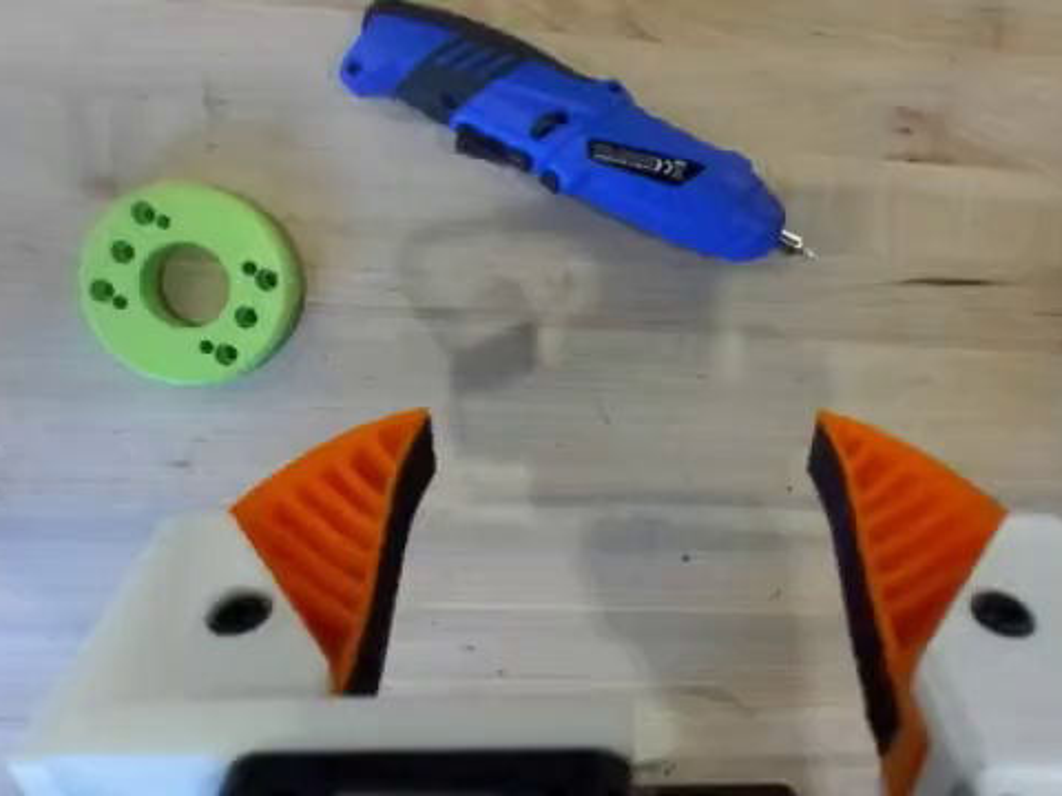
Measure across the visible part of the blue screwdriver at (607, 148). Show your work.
True size ≈ 20.3 cm
Edges: (358, 36), (784, 228)
Size in pixels = √((784 - 358)² + (228 - 36)²) = 467 px
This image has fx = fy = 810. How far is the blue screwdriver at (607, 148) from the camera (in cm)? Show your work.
Distance from the camera = focal length × true size / size in pixels = 810 × 20.3 / 467 = 35.2 cm
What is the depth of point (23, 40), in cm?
35.7
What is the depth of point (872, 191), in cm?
41.4
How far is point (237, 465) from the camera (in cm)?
39.4
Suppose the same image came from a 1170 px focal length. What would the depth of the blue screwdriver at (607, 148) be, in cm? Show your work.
Distance from the camera = focal length × true size / size in pixels = 1170 × 20.3 / 467 = 50.9 cm
